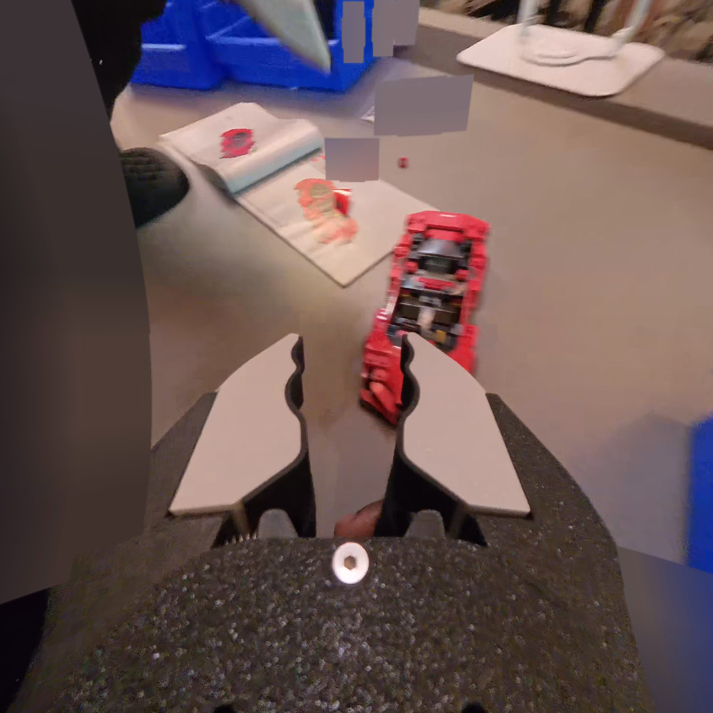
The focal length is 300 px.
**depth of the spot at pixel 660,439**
about 7.0 inches

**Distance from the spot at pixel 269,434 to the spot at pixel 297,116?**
about 18.9 inches

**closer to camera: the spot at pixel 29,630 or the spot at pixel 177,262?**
the spot at pixel 29,630

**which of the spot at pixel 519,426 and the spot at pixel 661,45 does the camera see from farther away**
the spot at pixel 661,45

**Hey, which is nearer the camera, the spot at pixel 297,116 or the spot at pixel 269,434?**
the spot at pixel 269,434

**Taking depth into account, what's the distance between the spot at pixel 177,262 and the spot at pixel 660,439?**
about 15.6 inches

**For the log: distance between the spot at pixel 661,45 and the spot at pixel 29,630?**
about 133.6 inches

